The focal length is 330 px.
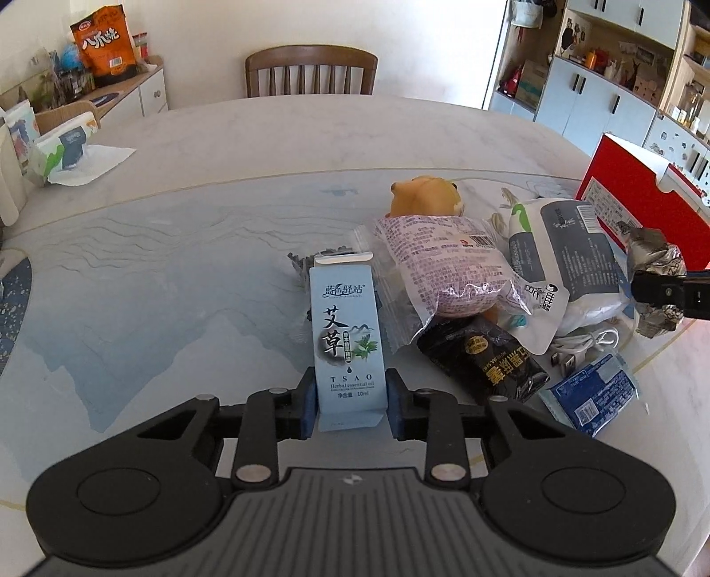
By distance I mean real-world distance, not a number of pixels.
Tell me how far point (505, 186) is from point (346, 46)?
3.211 ft

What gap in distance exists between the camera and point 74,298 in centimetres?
19.2

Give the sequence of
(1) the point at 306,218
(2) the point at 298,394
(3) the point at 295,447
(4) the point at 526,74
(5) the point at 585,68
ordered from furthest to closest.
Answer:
(4) the point at 526,74 → (5) the point at 585,68 → (1) the point at 306,218 → (3) the point at 295,447 → (2) the point at 298,394

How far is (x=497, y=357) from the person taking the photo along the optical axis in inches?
6.22

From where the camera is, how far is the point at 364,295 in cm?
14.8

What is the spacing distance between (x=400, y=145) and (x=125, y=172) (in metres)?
0.35

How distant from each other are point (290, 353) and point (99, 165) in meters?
0.38

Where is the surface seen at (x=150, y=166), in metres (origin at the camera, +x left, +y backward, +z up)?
(0.242, -0.323, 0.156)

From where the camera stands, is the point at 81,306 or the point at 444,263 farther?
the point at 81,306

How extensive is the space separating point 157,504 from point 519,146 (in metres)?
0.61

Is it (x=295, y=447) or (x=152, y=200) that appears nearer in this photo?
(x=295, y=447)

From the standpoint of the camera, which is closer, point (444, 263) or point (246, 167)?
point (444, 263)

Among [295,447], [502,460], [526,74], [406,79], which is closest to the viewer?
[502,460]

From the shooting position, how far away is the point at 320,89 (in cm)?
103.3

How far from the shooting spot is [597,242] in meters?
0.20

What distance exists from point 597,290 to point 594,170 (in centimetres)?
25.2

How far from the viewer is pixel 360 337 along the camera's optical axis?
14.0 cm

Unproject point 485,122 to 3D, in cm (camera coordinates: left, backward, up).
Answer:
(-25.2, -53.3, 32.9)

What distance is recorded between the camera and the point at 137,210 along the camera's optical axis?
266 millimetres

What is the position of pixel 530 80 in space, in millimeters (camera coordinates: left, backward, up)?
(-1494, -2057, 1814)

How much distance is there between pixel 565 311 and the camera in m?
0.19

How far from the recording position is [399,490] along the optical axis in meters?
0.06

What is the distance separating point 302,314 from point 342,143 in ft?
0.88
